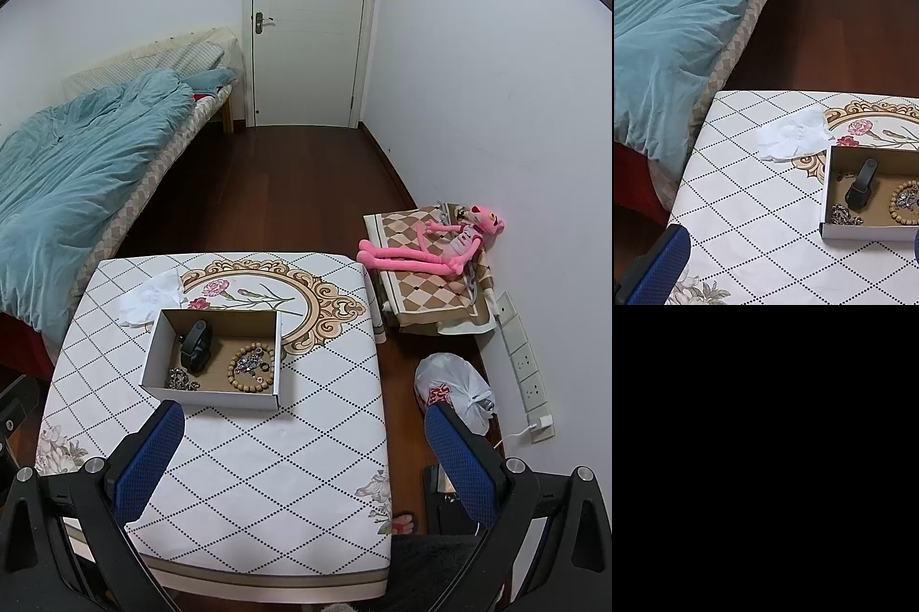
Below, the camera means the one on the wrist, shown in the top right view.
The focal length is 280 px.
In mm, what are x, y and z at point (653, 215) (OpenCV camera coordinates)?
(-292, 159, 653)

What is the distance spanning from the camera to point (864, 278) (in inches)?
13.18

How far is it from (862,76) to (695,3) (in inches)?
33.31

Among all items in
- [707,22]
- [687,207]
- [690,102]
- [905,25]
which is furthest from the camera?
[905,25]

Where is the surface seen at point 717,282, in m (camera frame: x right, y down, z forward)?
(-0.075, 0.188, 0.366)

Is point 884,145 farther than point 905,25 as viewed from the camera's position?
No

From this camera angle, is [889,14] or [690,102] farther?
[889,14]

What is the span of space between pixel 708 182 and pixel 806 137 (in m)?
0.19

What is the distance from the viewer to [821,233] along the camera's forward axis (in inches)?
14.35

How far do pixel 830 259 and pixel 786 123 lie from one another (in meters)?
0.25

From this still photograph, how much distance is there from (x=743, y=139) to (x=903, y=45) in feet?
4.08

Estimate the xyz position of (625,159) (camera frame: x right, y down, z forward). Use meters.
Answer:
(-0.302, 0.016, 0.532)

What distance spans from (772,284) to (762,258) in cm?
4.1

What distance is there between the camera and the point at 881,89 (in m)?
1.13

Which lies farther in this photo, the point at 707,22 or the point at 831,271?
the point at 707,22

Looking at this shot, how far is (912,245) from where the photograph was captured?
345mm

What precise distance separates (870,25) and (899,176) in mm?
1355

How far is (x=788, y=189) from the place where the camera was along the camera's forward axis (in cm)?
43.5

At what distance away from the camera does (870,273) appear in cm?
33.7

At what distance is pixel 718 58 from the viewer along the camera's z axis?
0.66 m

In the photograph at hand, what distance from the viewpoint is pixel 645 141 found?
44.9 cm

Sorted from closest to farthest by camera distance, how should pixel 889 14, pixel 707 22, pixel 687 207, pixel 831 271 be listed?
1. pixel 831 271
2. pixel 687 207
3. pixel 707 22
4. pixel 889 14

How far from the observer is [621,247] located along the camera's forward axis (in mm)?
884
